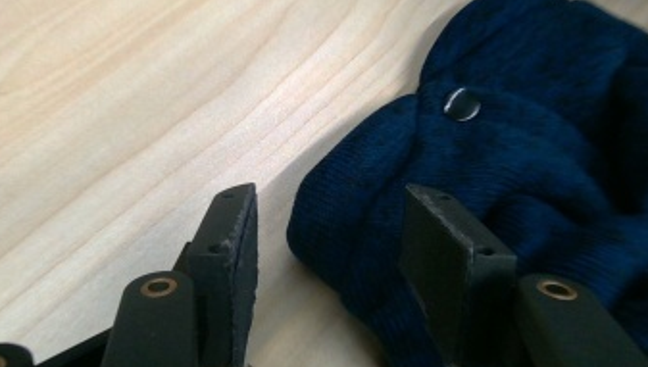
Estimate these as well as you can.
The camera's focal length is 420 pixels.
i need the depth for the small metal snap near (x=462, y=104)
The camera is 6.0 inches from the small metal snap near (x=462, y=104).

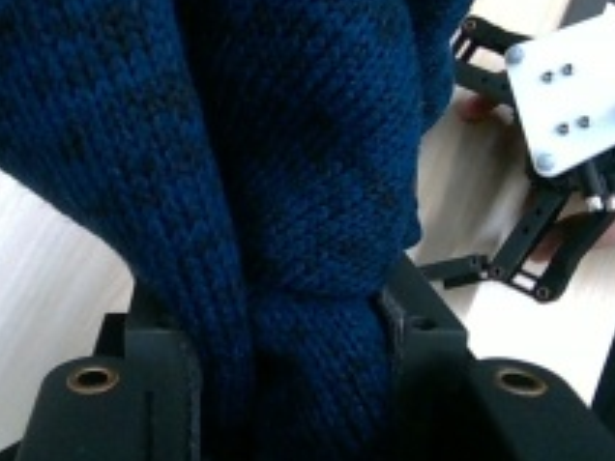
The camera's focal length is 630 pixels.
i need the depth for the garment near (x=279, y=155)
The camera is 2.9 inches from the garment near (x=279, y=155).

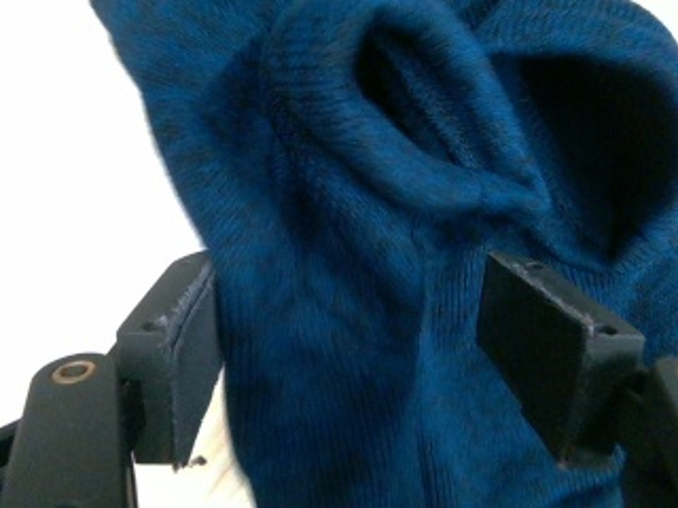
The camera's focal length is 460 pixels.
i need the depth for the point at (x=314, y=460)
The camera is 5.5 inches from the point at (x=314, y=460).

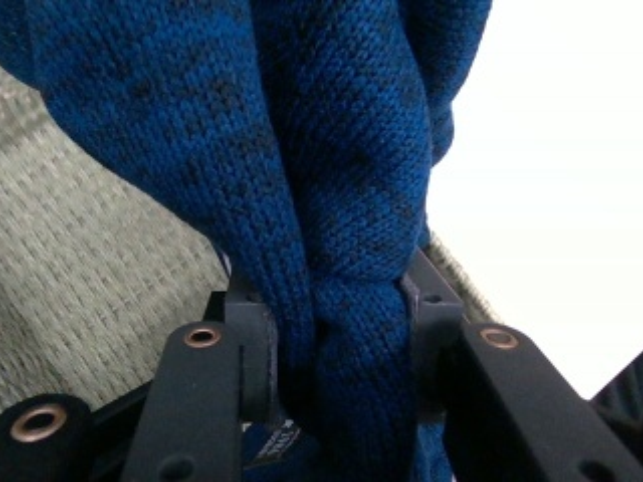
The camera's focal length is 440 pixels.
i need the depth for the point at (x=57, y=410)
The camera is 2.2 inches from the point at (x=57, y=410).

